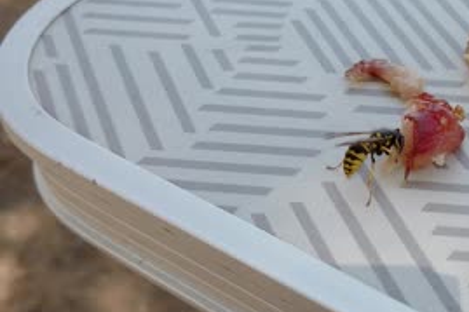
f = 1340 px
<question>Looking at this photo, what's the depth of the wasp at [368, 150]? Give it in inches. Format: JSON</question>
<answer>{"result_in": 9.9}</answer>
<question>Seen from the camera, which is farther off, the spot at [70, 258] or the spot at [14, 114]? Format: JSON</question>
<answer>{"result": "spot at [70, 258]"}</answer>
<question>what depth is the spot at [46, 51] at
Give it in inches. Format: JSON</question>
<answer>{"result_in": 11.1}</answer>
<question>The spot at [251, 51] closer than 20 inches to the lens? Format: JSON</question>
<answer>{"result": true}</answer>
